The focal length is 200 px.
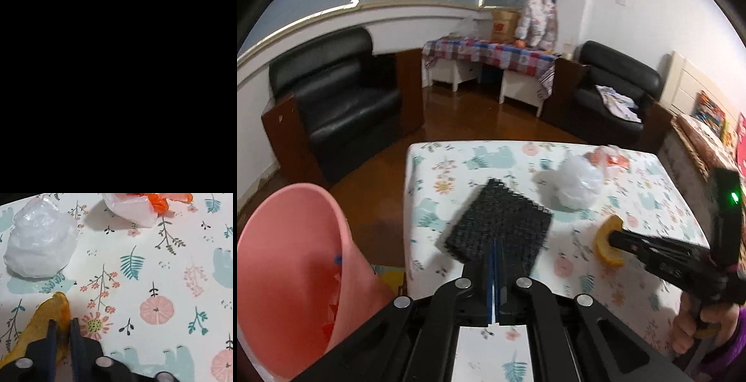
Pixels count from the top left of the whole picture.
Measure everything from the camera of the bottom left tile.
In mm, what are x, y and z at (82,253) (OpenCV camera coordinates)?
(-28, -29, 164)

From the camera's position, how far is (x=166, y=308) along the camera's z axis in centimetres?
12.9

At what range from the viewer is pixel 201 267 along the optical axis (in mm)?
142

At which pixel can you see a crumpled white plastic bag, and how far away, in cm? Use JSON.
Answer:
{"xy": [40, 241], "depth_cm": 12.0}

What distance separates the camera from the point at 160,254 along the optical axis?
152mm

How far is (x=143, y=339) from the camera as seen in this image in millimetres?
121

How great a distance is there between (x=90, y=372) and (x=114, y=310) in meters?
0.06

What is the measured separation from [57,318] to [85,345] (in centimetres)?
2.8

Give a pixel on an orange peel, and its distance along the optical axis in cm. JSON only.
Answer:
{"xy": [45, 318], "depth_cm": 11.4}

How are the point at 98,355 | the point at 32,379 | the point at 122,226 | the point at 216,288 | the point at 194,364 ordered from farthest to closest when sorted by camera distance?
the point at 122,226 → the point at 216,288 → the point at 194,364 → the point at 98,355 → the point at 32,379

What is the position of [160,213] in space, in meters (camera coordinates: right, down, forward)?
(0.042, -0.064, 0.164)

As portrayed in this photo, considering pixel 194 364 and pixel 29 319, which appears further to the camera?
pixel 29 319

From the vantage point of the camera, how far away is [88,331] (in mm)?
128

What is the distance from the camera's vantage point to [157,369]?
111mm

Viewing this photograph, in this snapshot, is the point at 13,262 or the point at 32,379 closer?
the point at 32,379

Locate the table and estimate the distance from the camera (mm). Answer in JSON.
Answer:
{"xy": [209, 263], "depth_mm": 142}

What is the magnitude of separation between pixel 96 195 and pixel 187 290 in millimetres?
137

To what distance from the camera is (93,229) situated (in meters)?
0.18

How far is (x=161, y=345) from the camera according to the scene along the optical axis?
0.388ft

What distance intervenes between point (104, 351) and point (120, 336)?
0.01 m
